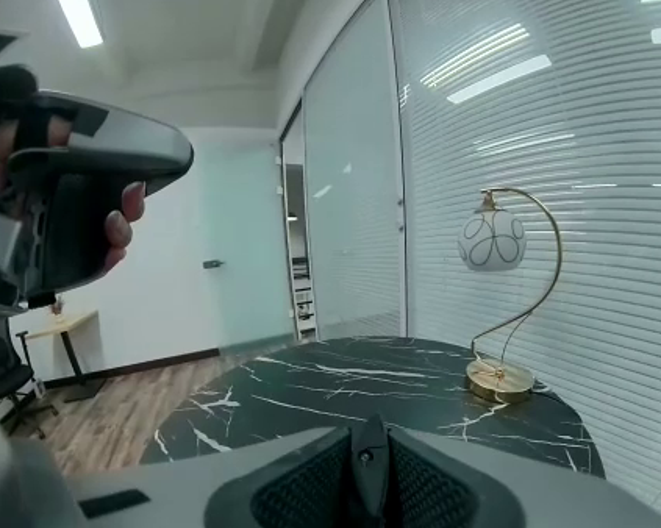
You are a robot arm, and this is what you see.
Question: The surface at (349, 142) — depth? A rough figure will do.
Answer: Roughly 1.2 m.

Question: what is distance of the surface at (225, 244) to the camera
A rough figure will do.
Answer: Roughly 2.6 m.

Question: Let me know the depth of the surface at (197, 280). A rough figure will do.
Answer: Roughly 2.5 m.

